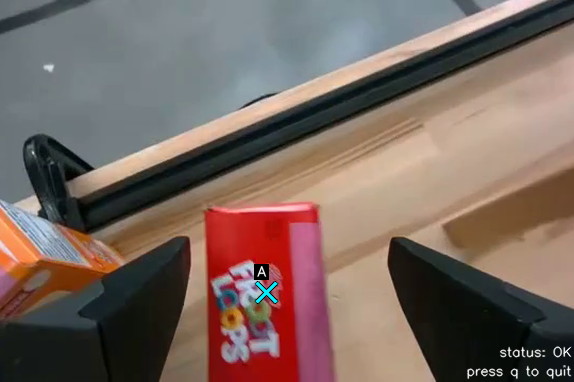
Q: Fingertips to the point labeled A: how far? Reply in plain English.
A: 0.6 inches in a straight line.
